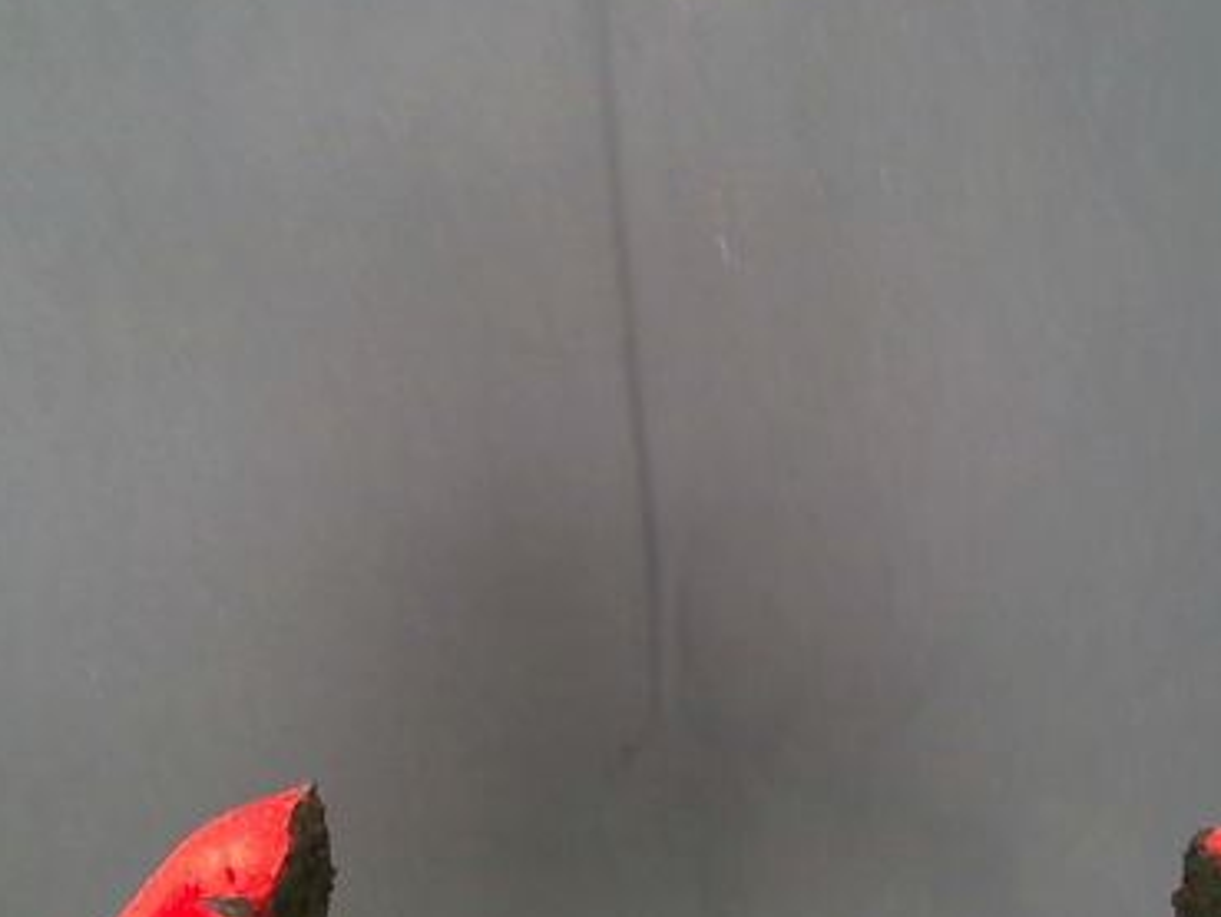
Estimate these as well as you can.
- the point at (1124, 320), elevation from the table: 0.0 cm
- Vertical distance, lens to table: 24.6 cm
